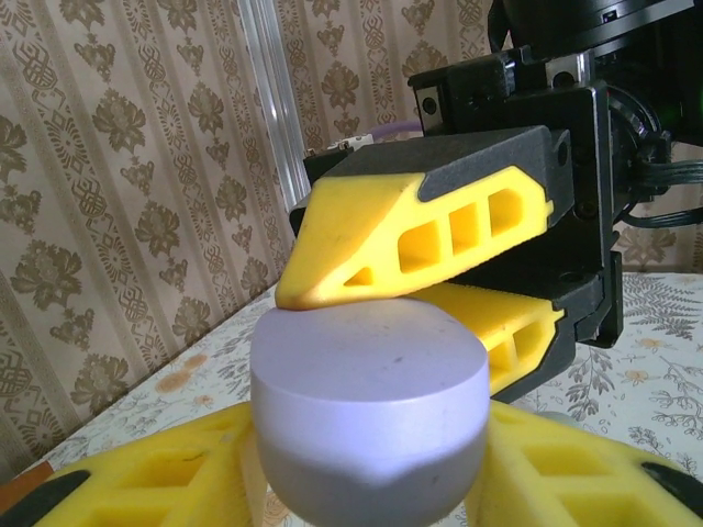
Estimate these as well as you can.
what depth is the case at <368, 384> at I'd estimate 0.059 meters.
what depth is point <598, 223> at I'd estimate 0.115 meters.
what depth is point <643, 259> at I'd estimate 0.587 meters.
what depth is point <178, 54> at I'd estimate 0.573 meters.
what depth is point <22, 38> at I'd estimate 0.416 meters.
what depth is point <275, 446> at I'd estimate 0.062 meters.
